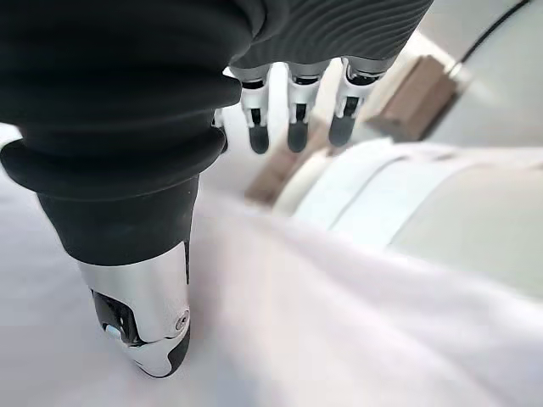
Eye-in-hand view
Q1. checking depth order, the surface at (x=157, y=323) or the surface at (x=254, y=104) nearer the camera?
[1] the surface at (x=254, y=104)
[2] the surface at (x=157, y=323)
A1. [2] the surface at (x=157, y=323)

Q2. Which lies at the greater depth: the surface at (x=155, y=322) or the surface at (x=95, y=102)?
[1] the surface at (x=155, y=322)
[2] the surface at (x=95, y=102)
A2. [1] the surface at (x=155, y=322)

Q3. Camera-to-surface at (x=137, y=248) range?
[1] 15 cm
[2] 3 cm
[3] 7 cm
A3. [3] 7 cm

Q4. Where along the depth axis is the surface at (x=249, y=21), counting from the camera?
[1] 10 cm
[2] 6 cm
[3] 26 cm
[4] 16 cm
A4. [2] 6 cm

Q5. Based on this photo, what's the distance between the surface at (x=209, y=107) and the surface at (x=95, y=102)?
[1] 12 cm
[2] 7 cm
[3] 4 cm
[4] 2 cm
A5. [4] 2 cm

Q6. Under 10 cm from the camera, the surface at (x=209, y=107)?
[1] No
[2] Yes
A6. [2] Yes

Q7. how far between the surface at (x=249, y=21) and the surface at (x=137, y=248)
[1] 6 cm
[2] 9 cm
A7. [1] 6 cm

